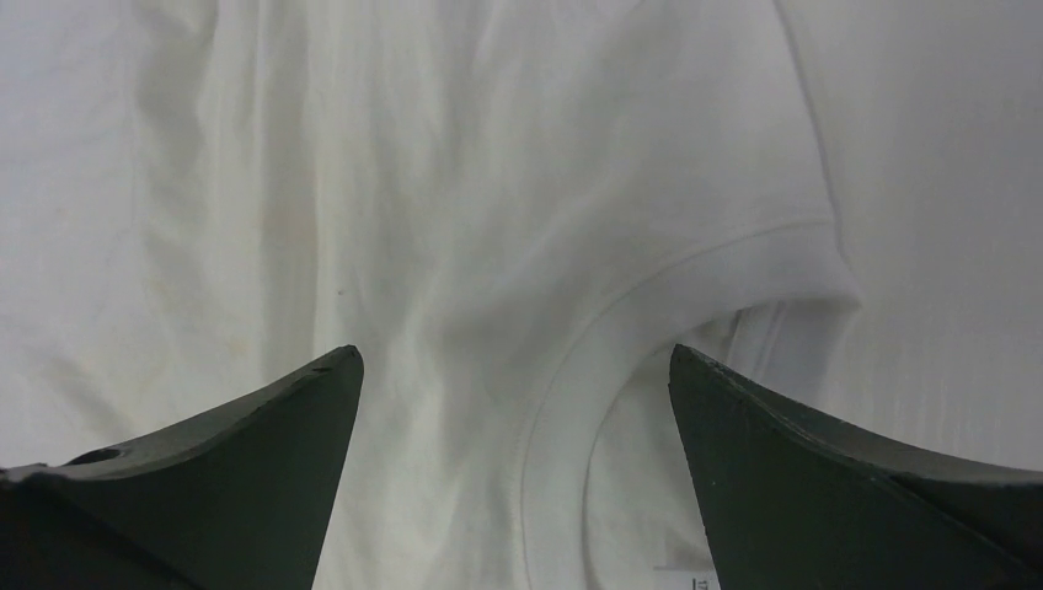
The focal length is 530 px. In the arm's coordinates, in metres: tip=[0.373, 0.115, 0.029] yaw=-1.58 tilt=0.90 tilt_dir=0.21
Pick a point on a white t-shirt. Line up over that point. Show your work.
White t-shirt: pixel (483, 187)
Where the gripper would land: (529, 351)
Gap right in the picture ≈ -0.014 m
Gap up in the picture ≈ 0.051 m
Picture right, in the arm's axes = (cos(yaw), sin(yaw)) = (cos(-1.58), sin(-1.58)) = (-0.009, -1.000)
Picture up, in the arm's axes = (-sin(yaw), cos(yaw)) = (1.000, -0.009)
Move = gap right * picture right + gap up * picture up = -0.014 * (-0.009, -1.000) + 0.051 * (1.000, -0.009) = (0.051, 0.014) m
Goal = tip + move = (0.373, 0.115) + (0.051, 0.014) = (0.424, 0.129) m
Length of the move = sqrt(0.051^2 + 0.014^2) = 0.053 m
Lined up before moving (within 0.02 m)? 0.053 >= 0.02, so no
